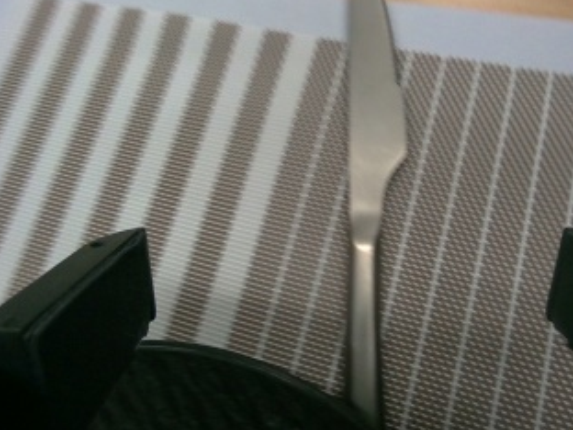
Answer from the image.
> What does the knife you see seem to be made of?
It seems to be made of metal.
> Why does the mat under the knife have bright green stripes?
They're brownish and white, not green.
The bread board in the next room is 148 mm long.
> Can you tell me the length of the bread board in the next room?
148 mm
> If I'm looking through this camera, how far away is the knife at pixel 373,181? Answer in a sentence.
The distance between the camera and the knife at pixel 373,181 comes out to 14 centimetres.
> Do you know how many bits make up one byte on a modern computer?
Eight bits
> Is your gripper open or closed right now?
It's open.
